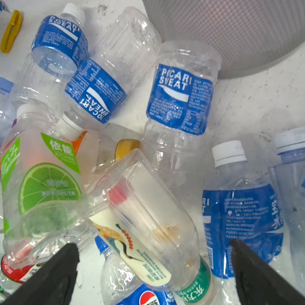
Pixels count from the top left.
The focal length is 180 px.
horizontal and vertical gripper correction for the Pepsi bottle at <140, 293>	11 millimetres left, 123 millimetres down.
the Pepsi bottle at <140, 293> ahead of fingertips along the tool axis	40 millimetres.
